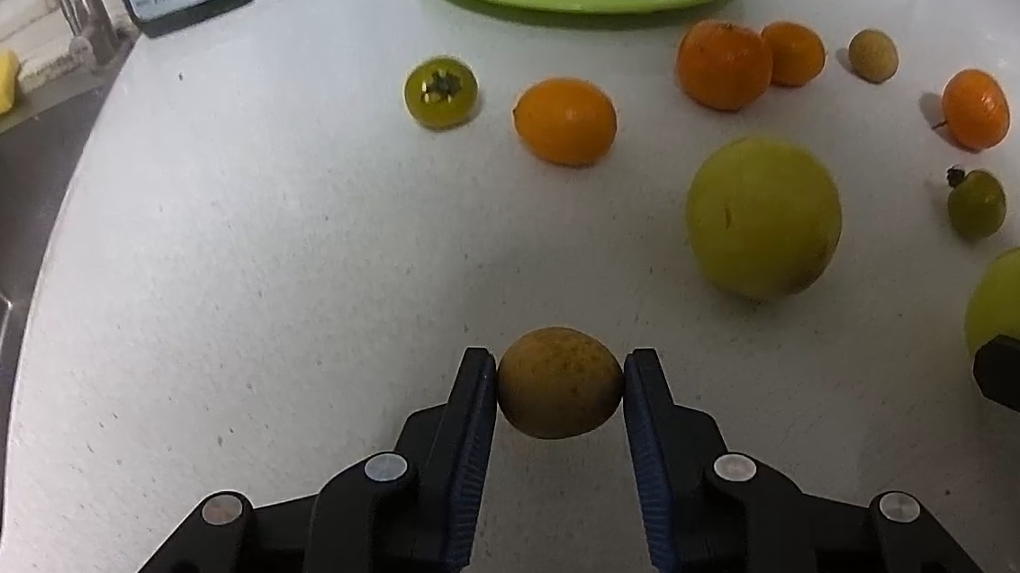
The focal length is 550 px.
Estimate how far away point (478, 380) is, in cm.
10.3
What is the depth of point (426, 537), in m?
0.065
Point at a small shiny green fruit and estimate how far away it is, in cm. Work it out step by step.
Pixel: (442, 90)
Edge pixels: (408, 110), (475, 76)
Size in pixels = √((475 - 408)² + (110 - 76)²) = 75 px
Real size ≈ 3.0 cm
Depth = focal length × real size / size in pixels = 550 × 3.0 / 75 = 22.0 cm
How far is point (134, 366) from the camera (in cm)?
15.0
